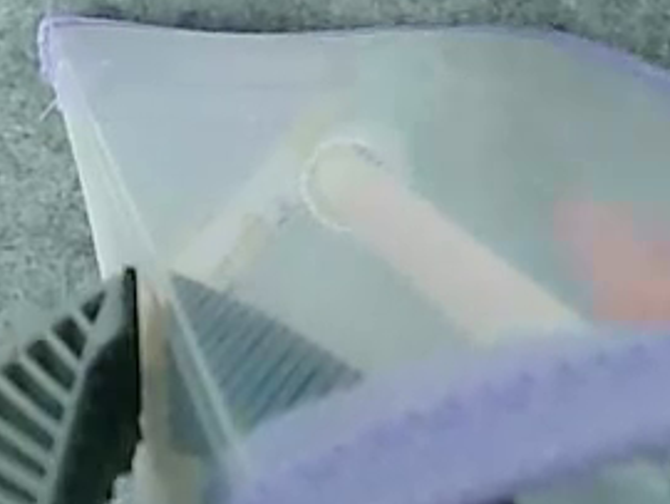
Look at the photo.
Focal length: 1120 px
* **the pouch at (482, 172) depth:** 26.2 centimetres
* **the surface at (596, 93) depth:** 27.4 centimetres
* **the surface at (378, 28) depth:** 28.2 centimetres
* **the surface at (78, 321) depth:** 12.8 centimetres
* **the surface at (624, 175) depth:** 26.6 centimetres
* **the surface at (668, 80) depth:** 29.0 centimetres
